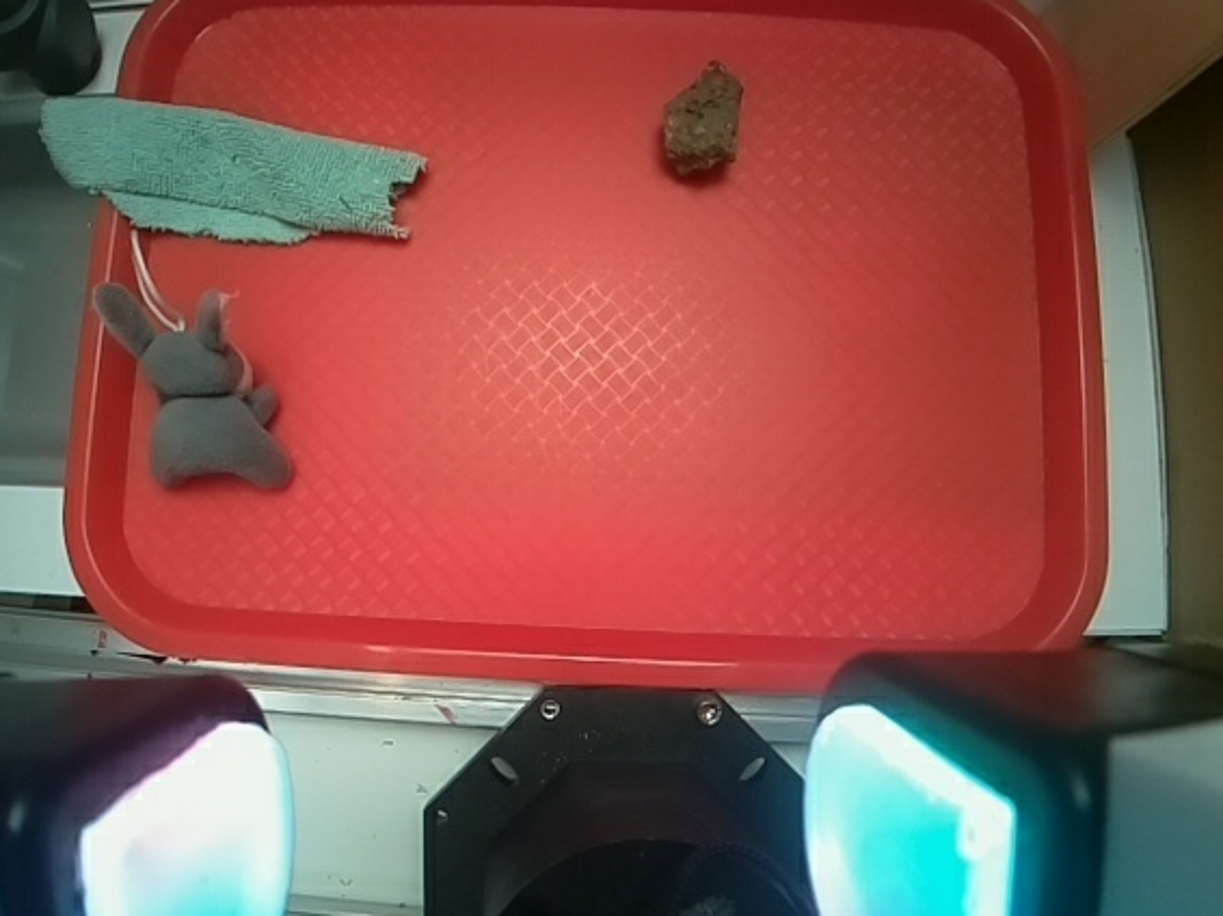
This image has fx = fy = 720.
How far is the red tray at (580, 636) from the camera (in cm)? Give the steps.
Real size ≈ 38.1 cm
Opposite edges: (165, 298), (1099, 340)
Size in pixels = √((1099 − 165)² + (340 − 298)²) = 935 px
Depth = focal length × real size / size in pixels = 720 × 38.1 / 935 = 29.3 cm
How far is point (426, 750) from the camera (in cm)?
28.2
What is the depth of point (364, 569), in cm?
28.5
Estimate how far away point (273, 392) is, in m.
0.284
